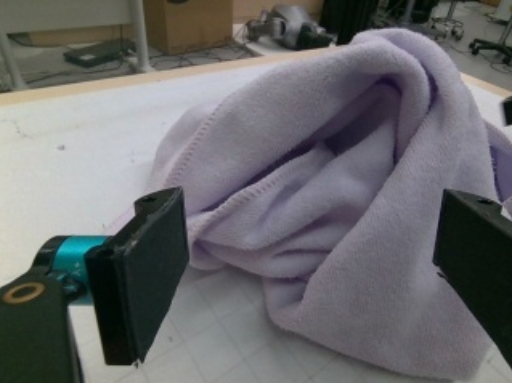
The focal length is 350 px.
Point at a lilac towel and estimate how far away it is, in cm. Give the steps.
Pixel: (313, 164)
Edge pixels: (288, 329), (415, 33)
Apparent size = sqrt((415 - 288)**2 + (329 - 33)**2) = 322 px
Real size ~ 14.6 cm
Distance from the camera = focal length * real size / apparent size = 350 * 14.6 / 322 = 15.9 cm
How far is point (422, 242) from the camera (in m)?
0.144
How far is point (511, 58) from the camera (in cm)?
308.2
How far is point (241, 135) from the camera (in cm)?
15.6
